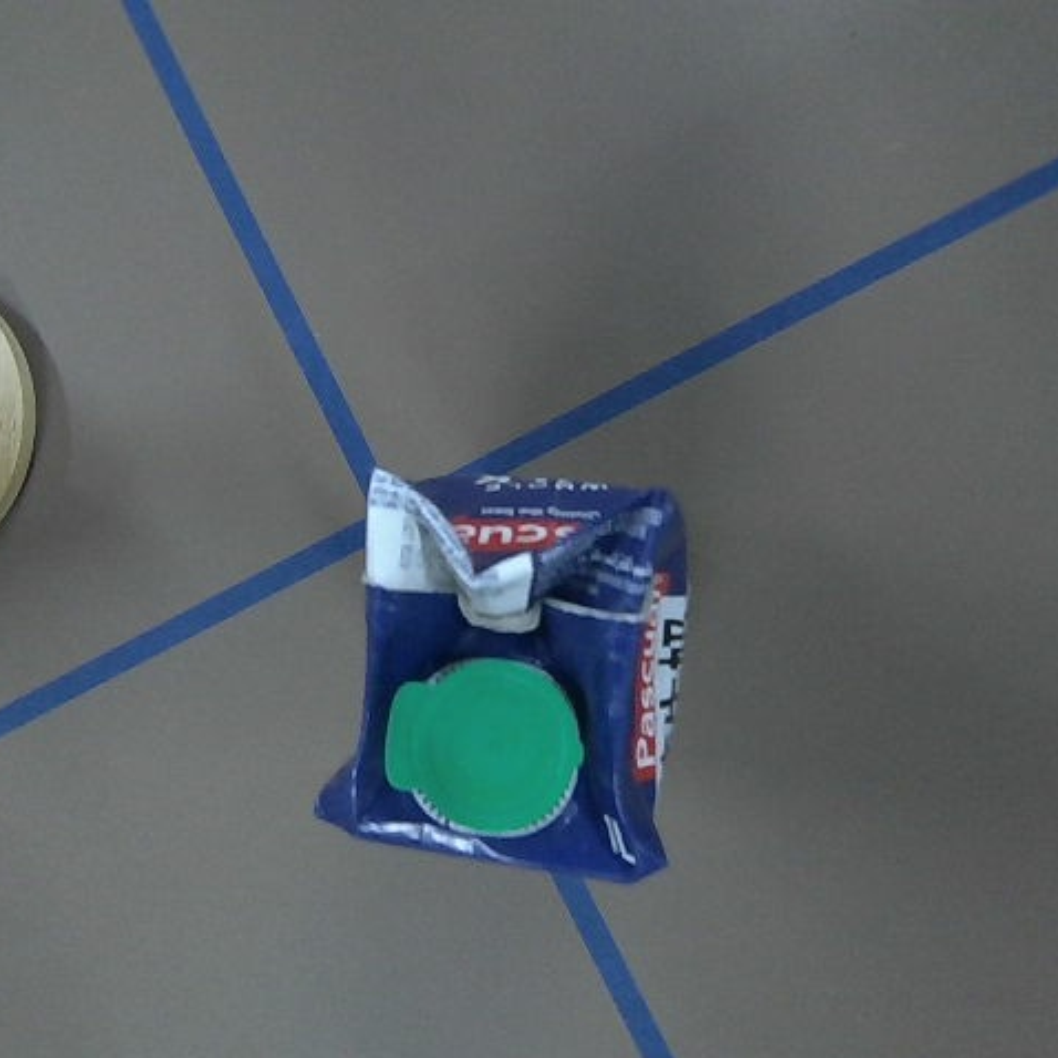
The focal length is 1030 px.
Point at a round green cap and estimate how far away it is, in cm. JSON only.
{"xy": [485, 735], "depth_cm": 18.6}
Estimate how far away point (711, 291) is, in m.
0.382
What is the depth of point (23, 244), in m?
0.406
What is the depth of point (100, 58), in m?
0.407
